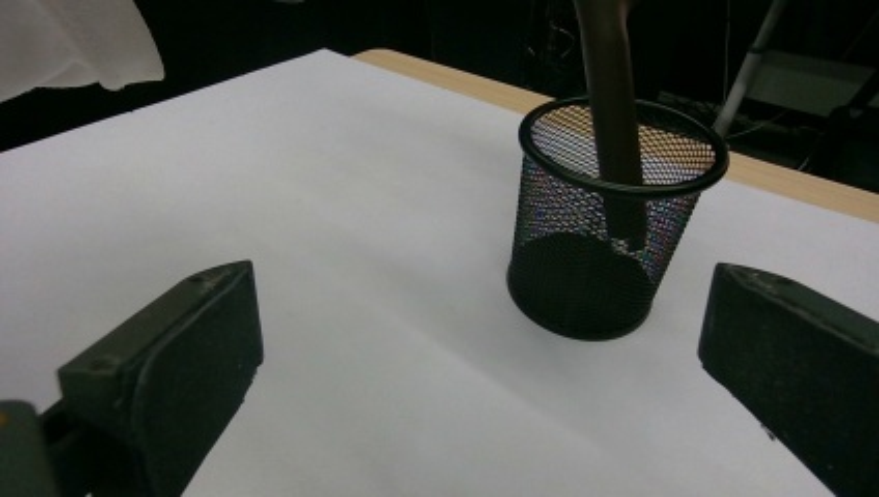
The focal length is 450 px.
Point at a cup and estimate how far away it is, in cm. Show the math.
Pixel: (606, 243)
Edges: (517, 213), (684, 226)
Span in the image = sqrt((684 - 517)^2 + (226 - 213)^2) = 168 px
True span: about 7.5 cm
Distance from the camera = focal length * true span / span in the image = 450 * 7.5 / 168 = 20.1 cm
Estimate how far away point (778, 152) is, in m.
1.66
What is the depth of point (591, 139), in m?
0.25
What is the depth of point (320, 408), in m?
0.21
